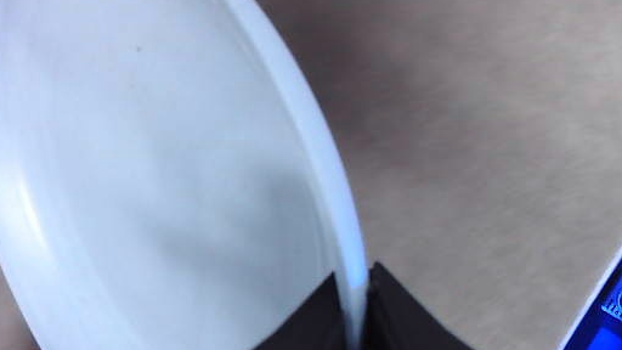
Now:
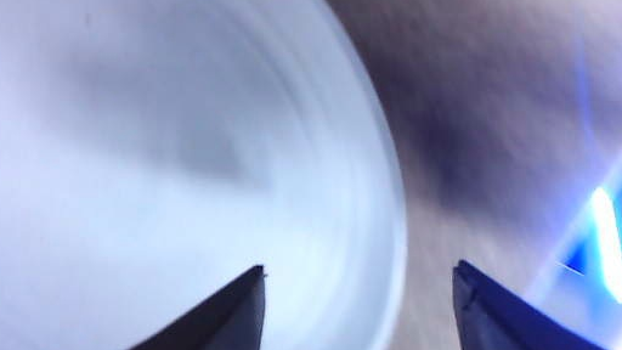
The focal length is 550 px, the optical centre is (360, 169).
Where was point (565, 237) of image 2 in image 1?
[600, 278]
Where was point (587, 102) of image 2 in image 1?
[612, 202]
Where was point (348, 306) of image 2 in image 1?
on the gripper
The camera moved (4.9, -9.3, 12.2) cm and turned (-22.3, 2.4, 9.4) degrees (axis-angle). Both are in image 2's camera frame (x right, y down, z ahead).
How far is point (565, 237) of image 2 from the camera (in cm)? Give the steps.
Match in image 1: (600, 278)
Lens distortion: small
With the camera's turn undone = (600, 278) rotated by (22.3, -2.4, -9.4) degrees = (573, 23)
Disparity in y = 23 - 237 = -214 px
Pixels from centre = 23 - 169 = -146 px
Depth = (focal length * move down - pixels from centre * move ahead) / disparity = (550 * (-9.3) - (-146) * 12.2) / (-214) = (-5115 - (-1781.2)) / (-214) = -3333.8 / (-214) = 15.6 cm
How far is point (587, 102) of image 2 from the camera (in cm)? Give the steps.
Match in image 1: (612, 202)
Lens distortion: small
With the camera's turn undone = (612, 202) rotated by (22.3, -2.4, -9.4) degrees = (585, -60)
Disparity in y = -60 - 102 = -162 px
Pixels from centre = -60 - 169 = -229 px
Depth = (focal length * move down - pixels from centre * move ahead) / disparity = (550 * (-9.3) - (-229) * 12.2) / (-162) = (-5115 - (-2793.8)) / (-162) = -2321.2 / (-162) = 14.3 cm
